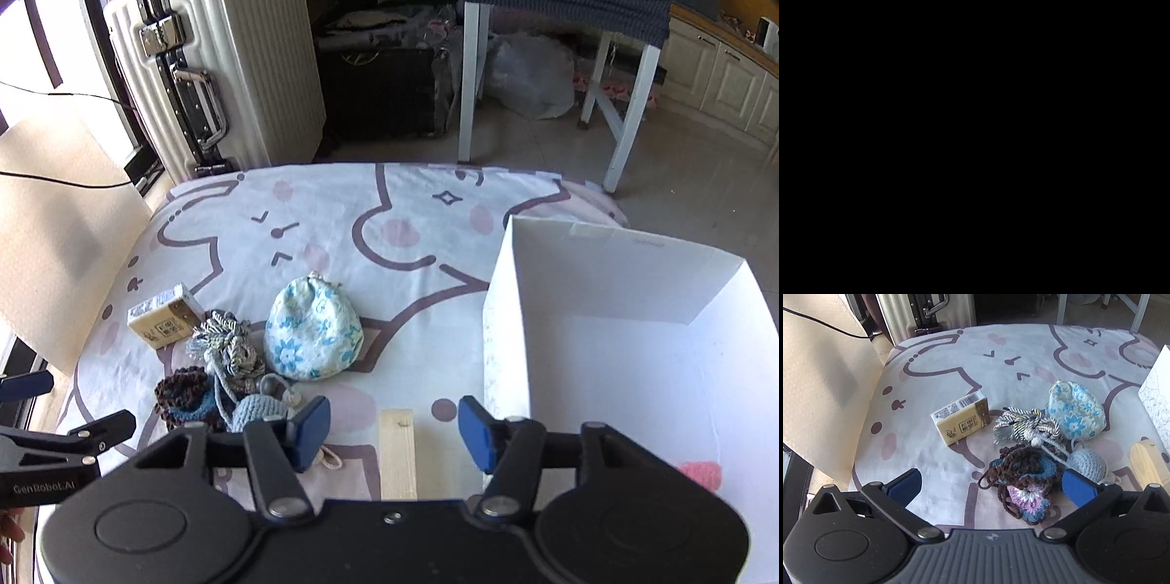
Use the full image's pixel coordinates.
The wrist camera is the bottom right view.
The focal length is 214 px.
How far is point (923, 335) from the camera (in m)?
0.473
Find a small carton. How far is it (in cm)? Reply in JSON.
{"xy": [961, 417], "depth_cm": 27.0}
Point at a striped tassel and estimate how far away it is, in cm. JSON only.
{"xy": [1021, 427], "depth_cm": 27.1}
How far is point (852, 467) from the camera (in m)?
0.301
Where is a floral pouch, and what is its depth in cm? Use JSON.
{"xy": [1077, 412], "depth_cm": 28.6}
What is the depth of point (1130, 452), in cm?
27.0
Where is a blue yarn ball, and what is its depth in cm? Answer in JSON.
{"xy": [1088, 461], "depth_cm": 21.6}
